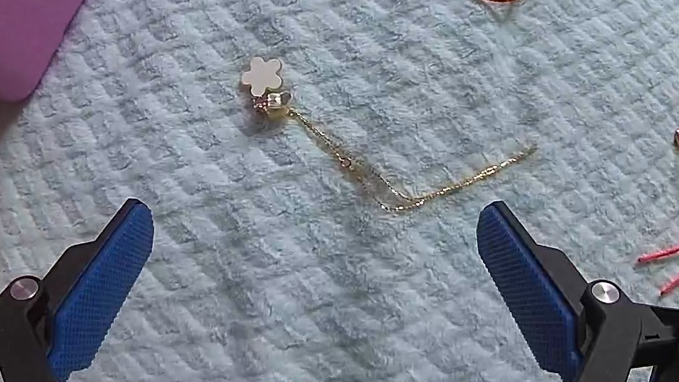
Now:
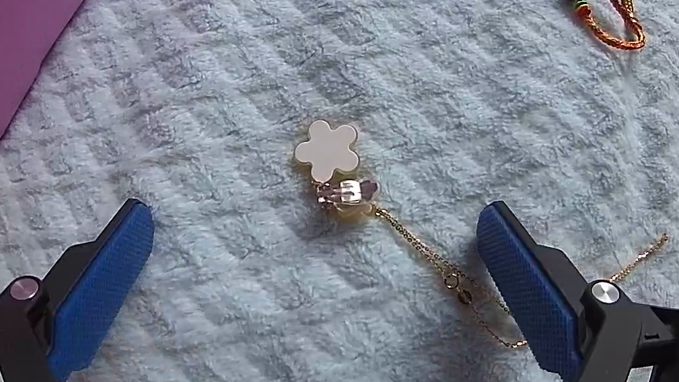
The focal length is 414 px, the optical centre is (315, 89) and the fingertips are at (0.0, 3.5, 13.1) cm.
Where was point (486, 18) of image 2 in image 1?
out of view
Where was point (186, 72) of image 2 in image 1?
[169, 30]
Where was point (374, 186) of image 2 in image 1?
[288, 95]
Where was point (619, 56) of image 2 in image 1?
[494, 7]
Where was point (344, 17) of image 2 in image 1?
out of view
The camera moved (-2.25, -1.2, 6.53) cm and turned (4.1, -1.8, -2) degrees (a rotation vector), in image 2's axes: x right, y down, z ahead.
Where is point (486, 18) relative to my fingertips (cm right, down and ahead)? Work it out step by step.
Match in image 1: out of view, so can't triangulate
Depth by eye ≈ 14.9 cm
Right of the camera ≈ 6.6 cm
Down from the camera ≈ -2.7 cm
Offset = (right, down, depth) - fingertips = (6.6, -2.7, 14.9) - (0.0, 3.5, 13.1) = (6.6, -6.2, 1.8) cm
Between the fingers? no
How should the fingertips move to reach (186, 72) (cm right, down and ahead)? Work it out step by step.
Match in image 1: (169, 30)
Lens distortion: too large to triangulate
Depth by eye ≈ 14.0 cm
Right of the camera = (x - centre x) * depth / focal length = (186 - 315) * 14.0 / 414 = -4.4 cm
Down from the camera = (y - centre y) * depth / focal length = (72 - 89) * 14.0 / 414 = -0.6 cm
Offset = (right, down, depth) - fingertips = (-4.4, -0.6, 14.0) - (0.0, 3.5, 13.1) = (-4.4, -4.1, 0.9) cm
Between the fingers? no
